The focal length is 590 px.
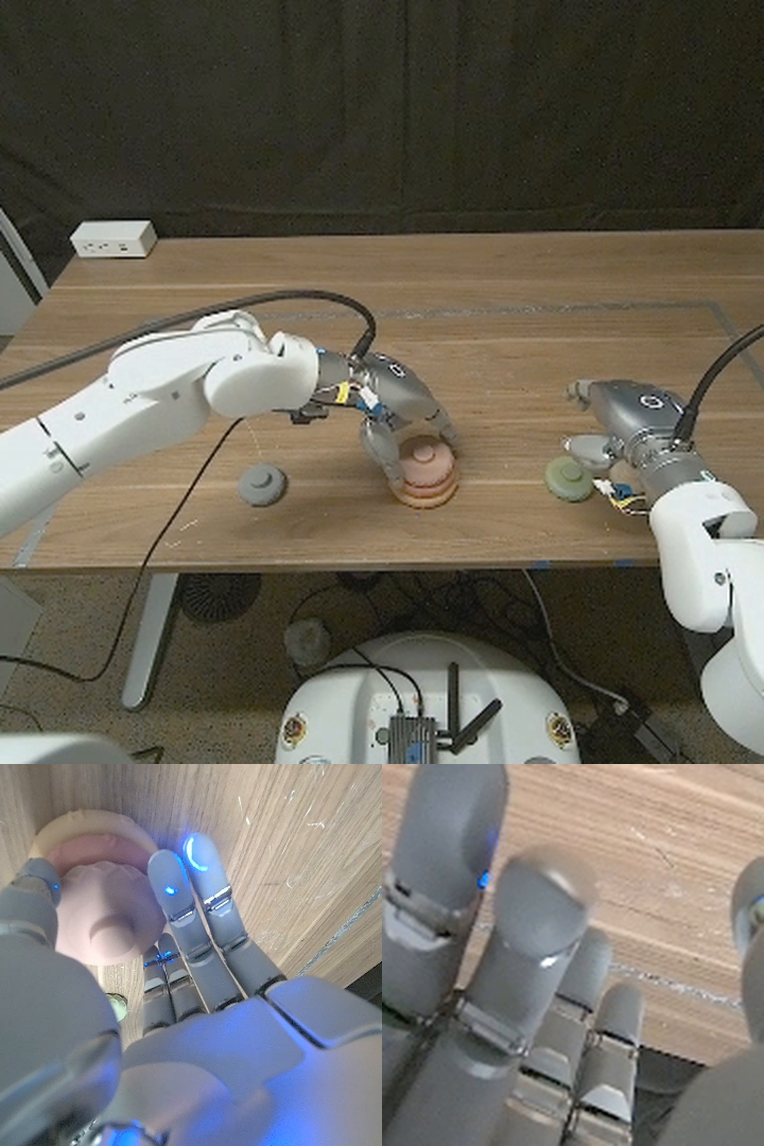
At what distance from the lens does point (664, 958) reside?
45.9cm

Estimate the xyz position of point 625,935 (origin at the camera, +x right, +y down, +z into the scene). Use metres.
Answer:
(0.036, -0.011, 0.437)

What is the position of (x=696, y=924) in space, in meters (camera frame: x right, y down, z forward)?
(0.078, -0.016, 0.390)

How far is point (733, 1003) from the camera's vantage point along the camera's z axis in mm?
516

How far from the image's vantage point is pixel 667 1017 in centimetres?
60.8

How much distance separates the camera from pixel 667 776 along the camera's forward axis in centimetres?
26.8

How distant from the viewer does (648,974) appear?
50.4 centimetres

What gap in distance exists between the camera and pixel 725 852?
30.8cm

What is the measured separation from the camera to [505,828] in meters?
0.34

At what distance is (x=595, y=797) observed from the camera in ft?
0.97

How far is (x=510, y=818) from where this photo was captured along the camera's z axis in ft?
1.10
